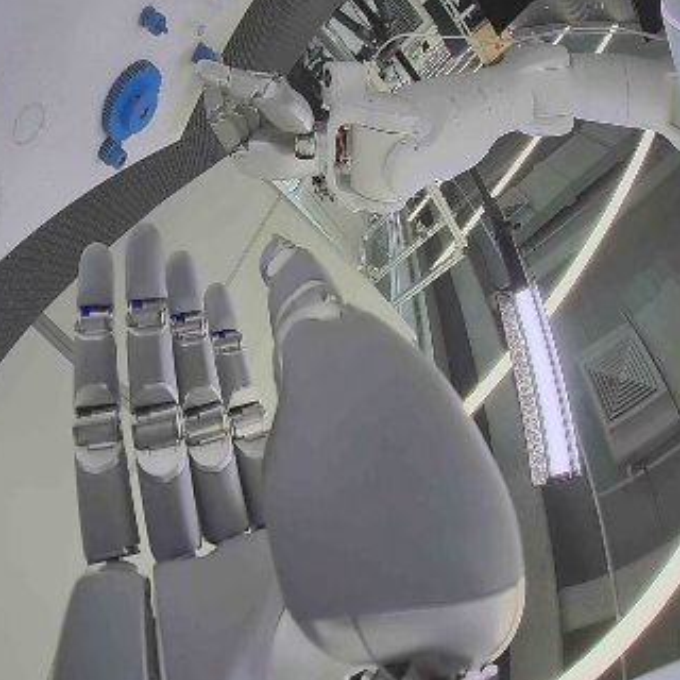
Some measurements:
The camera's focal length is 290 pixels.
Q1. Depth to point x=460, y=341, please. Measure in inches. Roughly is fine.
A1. 115 in

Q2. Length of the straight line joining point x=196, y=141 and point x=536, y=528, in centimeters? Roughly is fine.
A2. 293 cm

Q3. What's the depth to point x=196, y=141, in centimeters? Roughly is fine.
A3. 42 cm

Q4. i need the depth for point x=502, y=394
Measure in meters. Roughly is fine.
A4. 2.42 m

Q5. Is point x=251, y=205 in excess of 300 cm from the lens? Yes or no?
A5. no

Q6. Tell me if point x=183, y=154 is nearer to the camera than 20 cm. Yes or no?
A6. no

